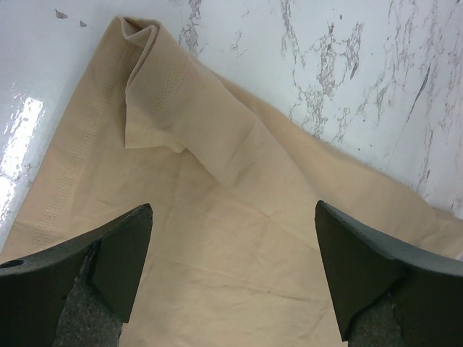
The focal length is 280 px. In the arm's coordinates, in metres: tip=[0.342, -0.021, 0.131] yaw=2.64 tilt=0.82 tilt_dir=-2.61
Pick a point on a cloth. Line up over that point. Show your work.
Cloth: at (215, 213)
Spot straight below the gripper: (170, 171)
Offset right in the picture ≈ 0.044 m
Offset up in the picture ≈ -0.048 m
Picture right, in the arm's axes = (cos(yaw), sin(yaw)) = (cos(2.64), sin(2.64)) = (-0.877, 0.481)
Picture up, in the arm's axes = (-sin(yaw), cos(yaw)) = (-0.481, -0.877)
Move = offset right × picture right + offset up × picture up = 0.044 × (-0.877, 0.481) + (-0.048) × (-0.481, -0.877) = (-0.015, 0.063) m
Goal = tip + move = (0.342, -0.021) + (-0.015, 0.063) = (0.327, 0.042) m
Length of the move = √((-0.015)² + 0.063²) = 0.065 m
Lined up before the move (within 0.02 m)? 0.065 ≥ 0.02, so no
